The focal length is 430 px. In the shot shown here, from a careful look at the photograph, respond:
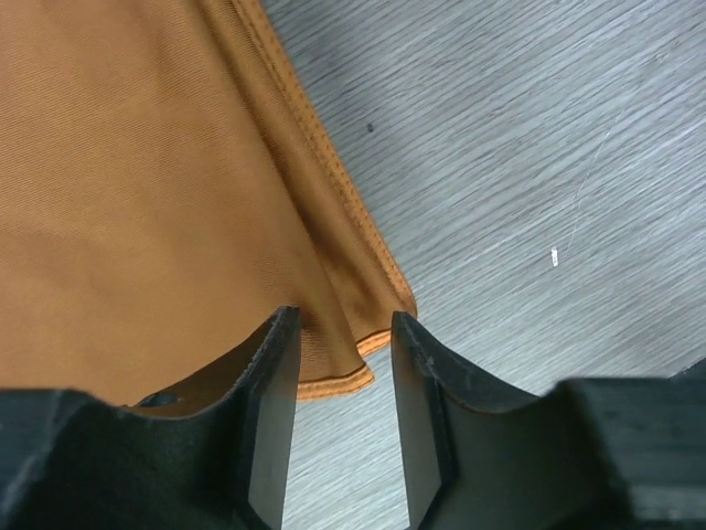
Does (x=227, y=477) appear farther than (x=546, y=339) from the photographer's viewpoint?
No

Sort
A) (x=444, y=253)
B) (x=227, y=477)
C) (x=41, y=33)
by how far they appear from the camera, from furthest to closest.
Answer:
(x=444, y=253)
(x=41, y=33)
(x=227, y=477)

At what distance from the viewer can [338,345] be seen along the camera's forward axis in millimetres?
159

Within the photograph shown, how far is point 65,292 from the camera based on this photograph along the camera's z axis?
0.519ft

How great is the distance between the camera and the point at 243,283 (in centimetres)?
16.4

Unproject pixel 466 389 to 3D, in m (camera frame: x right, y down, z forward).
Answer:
(0.021, 0.023, 0.080)

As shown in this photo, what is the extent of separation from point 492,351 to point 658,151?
0.358 feet

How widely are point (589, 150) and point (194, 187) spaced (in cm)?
15.5

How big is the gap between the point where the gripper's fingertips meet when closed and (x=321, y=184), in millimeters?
49

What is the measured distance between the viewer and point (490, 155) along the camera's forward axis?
168 millimetres

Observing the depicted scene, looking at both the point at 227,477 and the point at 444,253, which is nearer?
the point at 227,477

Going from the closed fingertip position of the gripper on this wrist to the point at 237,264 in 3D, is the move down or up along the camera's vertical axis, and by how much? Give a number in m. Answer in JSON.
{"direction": "up", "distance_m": 0.019}

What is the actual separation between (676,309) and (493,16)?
161 mm

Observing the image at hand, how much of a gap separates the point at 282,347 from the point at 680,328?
20.4 centimetres

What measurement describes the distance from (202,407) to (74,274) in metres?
0.117

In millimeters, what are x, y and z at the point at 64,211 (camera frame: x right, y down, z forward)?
(-101, -20, 149)

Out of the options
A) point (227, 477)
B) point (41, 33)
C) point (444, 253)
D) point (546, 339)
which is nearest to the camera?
point (227, 477)

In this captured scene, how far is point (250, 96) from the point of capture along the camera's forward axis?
0.148m

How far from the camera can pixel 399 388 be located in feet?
0.398

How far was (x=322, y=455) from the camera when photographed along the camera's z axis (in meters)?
0.200

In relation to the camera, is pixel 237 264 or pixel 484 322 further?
pixel 484 322

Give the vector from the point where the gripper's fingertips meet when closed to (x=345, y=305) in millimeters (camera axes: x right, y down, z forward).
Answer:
(0, -3, 24)

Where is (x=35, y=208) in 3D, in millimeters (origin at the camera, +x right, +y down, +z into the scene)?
(-110, -20, 148)

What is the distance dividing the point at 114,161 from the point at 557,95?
0.539 feet

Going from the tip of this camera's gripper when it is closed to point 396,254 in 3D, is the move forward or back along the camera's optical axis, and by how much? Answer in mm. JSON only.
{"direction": "forward", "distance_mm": 25}

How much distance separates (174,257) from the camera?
0.160 metres

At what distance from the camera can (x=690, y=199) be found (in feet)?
0.618
